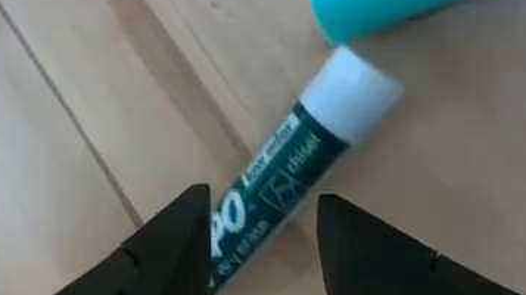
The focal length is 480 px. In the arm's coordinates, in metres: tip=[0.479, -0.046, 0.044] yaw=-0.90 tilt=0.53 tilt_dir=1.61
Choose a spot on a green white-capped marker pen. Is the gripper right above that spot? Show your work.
Green white-capped marker pen: pixel (289, 179)
Spot straight below the gripper: (281, 203)
Gap right in the picture ~ 0.003 m
Gap up in the picture ~ 0.007 m
Picture right, in the arm's axes = (cos(yaw), sin(yaw)) = (cos(-0.90), sin(-0.90)) = (0.622, -0.783)
Picture up, in the arm's axes = (-sin(yaw), cos(yaw)) = (0.783, 0.622)
Move = gap right * picture right + gap up * picture up = 0.003 * (0.622, -0.783) + 0.007 * (0.783, 0.622) = (0.007, 0.002) m
New position = tip + move = (0.479, -0.046) + (0.007, 0.002) = (0.486, -0.044) m
Length of the move = sqrt(0.007**2 + 0.002**2) = 0.007 m
Lined up (within 0.02 m)? 0.007 < 0.02, so yes
